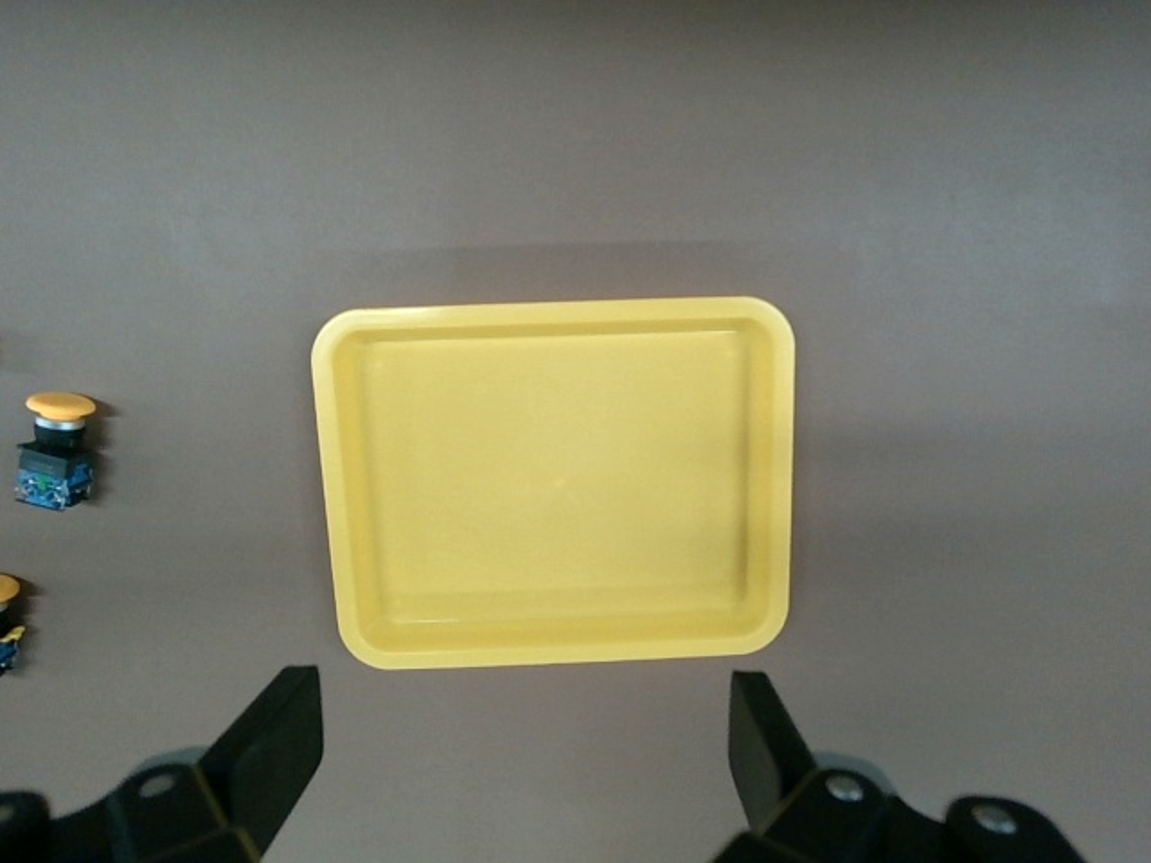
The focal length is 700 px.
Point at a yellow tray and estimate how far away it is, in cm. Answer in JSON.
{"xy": [558, 477], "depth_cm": 52.1}
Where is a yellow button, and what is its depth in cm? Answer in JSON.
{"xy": [54, 405], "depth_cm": 48.0}
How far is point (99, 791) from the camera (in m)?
0.56
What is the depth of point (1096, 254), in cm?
50.2
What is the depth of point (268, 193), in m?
0.48
